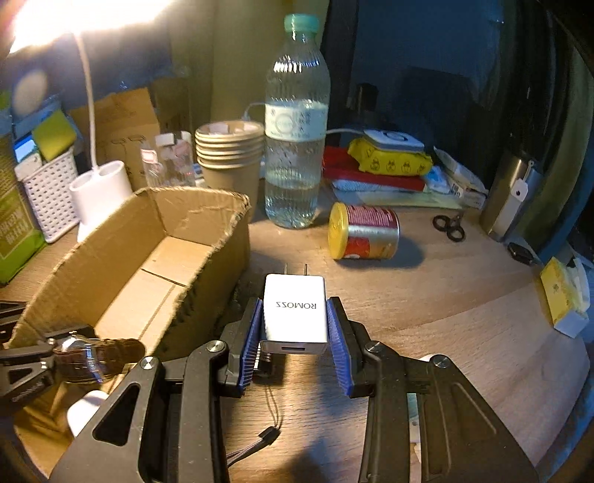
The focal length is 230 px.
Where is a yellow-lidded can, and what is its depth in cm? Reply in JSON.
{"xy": [359, 232], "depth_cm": 20.2}
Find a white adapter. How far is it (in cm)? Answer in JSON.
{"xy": [296, 324], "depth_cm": 10.6}
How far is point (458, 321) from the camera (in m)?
0.180
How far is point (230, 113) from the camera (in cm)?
33.2
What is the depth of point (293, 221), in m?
0.265
